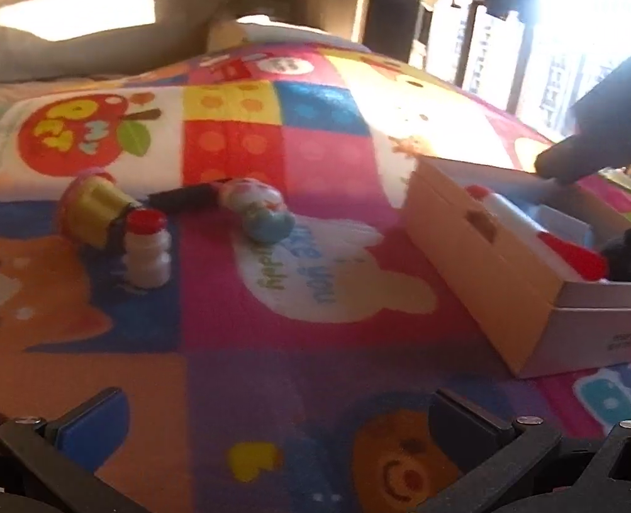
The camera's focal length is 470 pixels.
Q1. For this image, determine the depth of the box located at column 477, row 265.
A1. 296 millimeters

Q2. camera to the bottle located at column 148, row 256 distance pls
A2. 258 millimeters

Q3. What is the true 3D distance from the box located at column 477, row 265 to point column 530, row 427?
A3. 217 millimeters

